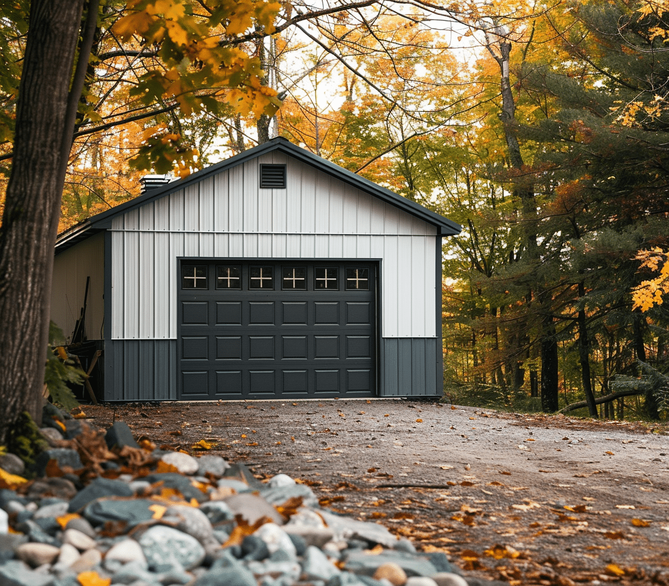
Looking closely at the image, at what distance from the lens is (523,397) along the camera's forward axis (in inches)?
814

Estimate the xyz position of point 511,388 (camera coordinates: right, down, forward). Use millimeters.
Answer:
(5117, 2762, 20953)

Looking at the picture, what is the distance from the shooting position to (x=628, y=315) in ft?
53.5

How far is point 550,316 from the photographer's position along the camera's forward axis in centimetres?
1891

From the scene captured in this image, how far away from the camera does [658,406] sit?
14648 mm

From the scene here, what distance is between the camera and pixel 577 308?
650 inches

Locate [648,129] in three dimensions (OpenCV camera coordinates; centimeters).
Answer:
(694, -362, 1598)

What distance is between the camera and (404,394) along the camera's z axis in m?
13.2

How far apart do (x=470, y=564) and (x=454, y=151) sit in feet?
68.9

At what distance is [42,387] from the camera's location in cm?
468

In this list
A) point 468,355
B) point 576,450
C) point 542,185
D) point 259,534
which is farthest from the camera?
point 468,355

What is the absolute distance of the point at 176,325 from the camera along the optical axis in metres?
12.5

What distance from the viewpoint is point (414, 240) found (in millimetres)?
13336

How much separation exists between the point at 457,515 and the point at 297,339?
832 centimetres

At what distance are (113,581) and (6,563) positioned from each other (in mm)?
436

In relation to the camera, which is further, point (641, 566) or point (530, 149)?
point (530, 149)

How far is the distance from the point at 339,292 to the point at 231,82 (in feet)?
25.9

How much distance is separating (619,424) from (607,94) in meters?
9.25

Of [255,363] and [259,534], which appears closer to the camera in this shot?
[259,534]

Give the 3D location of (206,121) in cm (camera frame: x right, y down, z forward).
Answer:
(-333, -447, 1880)

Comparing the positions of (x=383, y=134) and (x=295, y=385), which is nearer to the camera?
(x=295, y=385)

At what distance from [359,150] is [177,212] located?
11.9m

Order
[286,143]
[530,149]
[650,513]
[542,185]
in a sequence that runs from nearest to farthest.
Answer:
[650,513]
[286,143]
[542,185]
[530,149]
